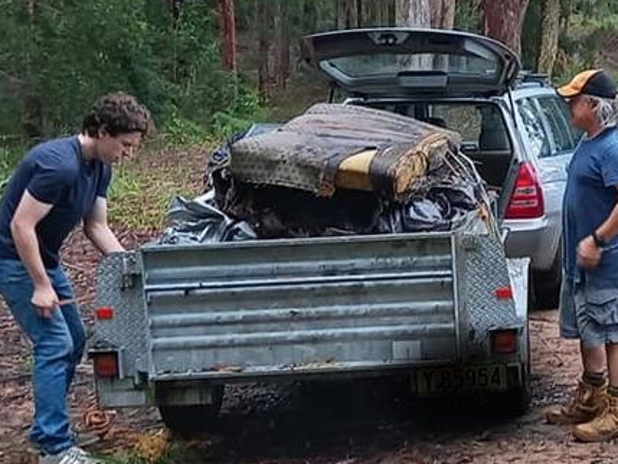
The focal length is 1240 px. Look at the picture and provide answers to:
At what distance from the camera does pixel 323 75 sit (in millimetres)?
8936

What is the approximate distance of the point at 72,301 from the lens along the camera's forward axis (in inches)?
240

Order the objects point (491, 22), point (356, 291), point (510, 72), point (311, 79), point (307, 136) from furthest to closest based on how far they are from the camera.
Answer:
point (311, 79), point (491, 22), point (510, 72), point (307, 136), point (356, 291)

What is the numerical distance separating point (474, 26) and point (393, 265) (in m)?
30.9

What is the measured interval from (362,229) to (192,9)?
26507 millimetres

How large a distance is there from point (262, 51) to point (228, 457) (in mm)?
30638

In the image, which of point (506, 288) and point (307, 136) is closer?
point (506, 288)

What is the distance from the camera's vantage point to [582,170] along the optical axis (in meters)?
5.80

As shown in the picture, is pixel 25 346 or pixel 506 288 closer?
pixel 506 288

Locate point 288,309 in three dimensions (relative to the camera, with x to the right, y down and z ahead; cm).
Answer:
(-9, 35, 561)

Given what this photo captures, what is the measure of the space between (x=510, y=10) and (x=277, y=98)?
11.8 metres

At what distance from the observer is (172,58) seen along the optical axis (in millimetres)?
30579

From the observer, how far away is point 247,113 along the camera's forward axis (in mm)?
29619

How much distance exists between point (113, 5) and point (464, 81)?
705 inches

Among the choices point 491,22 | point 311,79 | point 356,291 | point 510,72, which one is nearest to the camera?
point 356,291

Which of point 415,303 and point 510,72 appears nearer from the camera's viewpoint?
point 415,303

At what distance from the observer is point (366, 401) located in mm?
6937

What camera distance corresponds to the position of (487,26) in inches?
941

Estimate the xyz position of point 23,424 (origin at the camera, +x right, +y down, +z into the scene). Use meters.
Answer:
(-1.58, 1.07, 6.94)

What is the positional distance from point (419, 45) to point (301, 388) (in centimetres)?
233

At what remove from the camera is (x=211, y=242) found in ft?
19.3

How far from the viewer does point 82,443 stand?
6390mm

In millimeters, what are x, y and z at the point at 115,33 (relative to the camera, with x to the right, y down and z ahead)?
(-3983, -4088, 25684)
